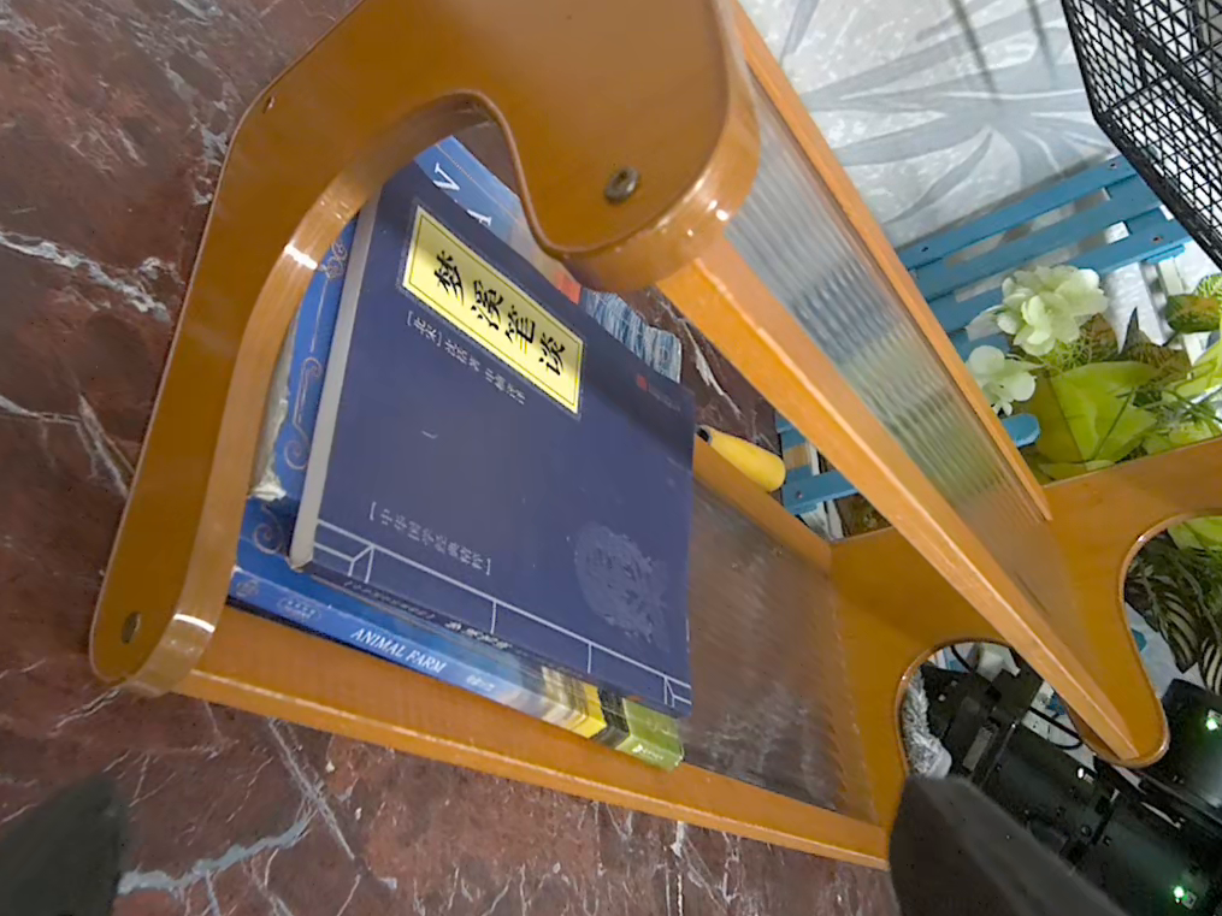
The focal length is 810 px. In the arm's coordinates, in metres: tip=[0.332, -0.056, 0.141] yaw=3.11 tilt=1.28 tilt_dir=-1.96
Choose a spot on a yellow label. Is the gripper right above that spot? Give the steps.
Yellow label: pixel (450, 275)
Spot straight below the gripper: (9, 906)
Gap right in the picture ≈ 0.058 m
Gap up in the picture ≈ 0.167 m
Picture right, in the arm's axes = (cos(yaw), sin(yaw)) = (cos(3.11), sin(3.11)) = (-1.000, 0.032)
Picture up, in the arm's axes = (-sin(yaw), cos(yaw)) = (-0.032, -1.000)
Move = gap right × picture right + gap up × picture up = 0.058 × (-1.000, 0.032) + 0.167 × (-0.032, -1.000) = (-0.063, -0.165) m
New position = tip + move = (0.332, -0.056) + (-0.063, -0.165) = (0.269, -0.221) m
Length of the move = √((-0.063)² + (-0.165)²) = 0.177 m
Lined up (within 0.02 m)? 0.177 ≥ 0.02, so no
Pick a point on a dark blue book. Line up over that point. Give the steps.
Dark blue book: pixel (499, 491)
Spot straight below the gripper: (9, 906)
Gap right in the picture ≈ 0.092 m
Gap up in the picture ≈ 0.108 m
Picture right, in the arm's axes = (cos(yaw), sin(yaw)) = (cos(3.11), sin(3.11)) = (-1.000, 0.032)
Picture up, in the arm's axes = (-sin(yaw), cos(yaw)) = (-0.032, -1.000)
Move = gap right × picture right + gap up × picture up = 0.092 × (-1.000, 0.032) + 0.108 × (-0.032, -1.000) = (-0.095, -0.105) m
New position = tip + move = (0.332, -0.056) + (-0.095, -0.105) = (0.237, -0.161) m
Length of the move = √((-0.095)² + (-0.105)²) = 0.142 m
Already lined up (within 0.02 m)? 0.142 ≥ 0.02, so no
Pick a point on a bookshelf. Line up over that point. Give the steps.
Bookshelf: pixel (554, 24)
Spot straight below the gripper: (9, 906)
Gap right in the picture ≈ -0.004 m
Gap up in the picture ≈ 0.134 m
Picture right, in the arm's axes = (cos(yaw), sin(yaw)) = (cos(3.11), sin(3.11)) = (-1.000, 0.032)
Picture up, in the arm's axes = (-sin(yaw), cos(yaw)) = (-0.032, -1.000)
Move = gap right × picture right + gap up × picture up = -0.004 × (-1.000, 0.032) + 0.134 × (-0.032, -1.000) = (0.000, -0.134) m
New position = tip + move = (0.332, -0.056) + (0.000, -0.134) = (0.332, -0.190) m
Length of the move = √(0.000² + (-0.134)²) = 0.134 m
Already lined up (within 0.02 m)? 0.134 ≥ 0.02, so no
